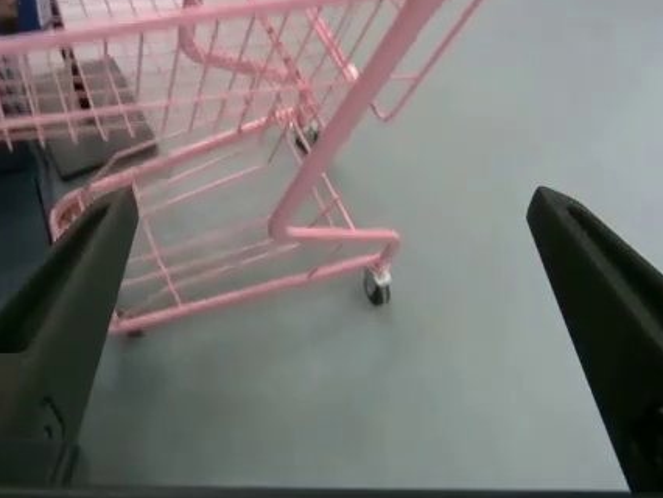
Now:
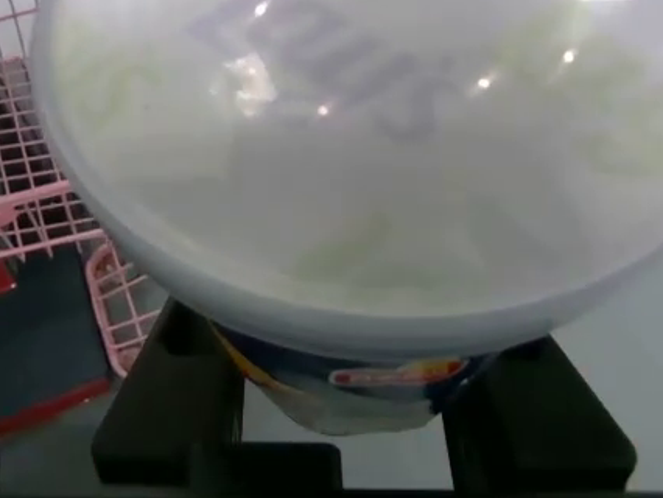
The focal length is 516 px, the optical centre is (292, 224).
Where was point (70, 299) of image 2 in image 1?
[31, 247]
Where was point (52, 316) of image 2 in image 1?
[10, 263]
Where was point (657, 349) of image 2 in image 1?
hidden
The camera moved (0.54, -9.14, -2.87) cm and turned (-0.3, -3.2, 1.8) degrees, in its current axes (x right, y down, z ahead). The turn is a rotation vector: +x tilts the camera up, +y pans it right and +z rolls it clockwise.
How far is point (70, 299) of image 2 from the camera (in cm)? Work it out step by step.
Same point in image 1: (31, 247)
Lens distortion: small
Without the rotation = (31, 247) rotated by (0.3, 3.2, -1.8) degrees = (67, 251)
Shift in y = 251 − 299 = -48 px
Pixels from centre = 251 − 224 = 27 px
Depth = (focal length × move down − pixels from centre × move ahead) / shift = (516 × (-9.14) − 27 × (-2.87)) / (-48) = (-4716.24 − (-77.49)) / (-48) = -4638.75 / (-48) = 96.6 cm
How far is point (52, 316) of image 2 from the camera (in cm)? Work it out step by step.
Same point in image 1: (10, 263)
Lens distortion: small
Without the rotation = (10, 263) rotated by (0.3, 3.2, -1.8) degrees = (48, 267)
Shift in y = 267 − 316 = -49 px
Pixels from centre = 267 − 224 = 43 px
Depth = (focal length × move down − pixels from centre × move ahead) / shift = (516 × (-9.14) − 43 × (-2.87)) / (-49) = (-4716.24 − (-123.41)) / (-49) = -4592.83 / (-49) = 93.7 cm
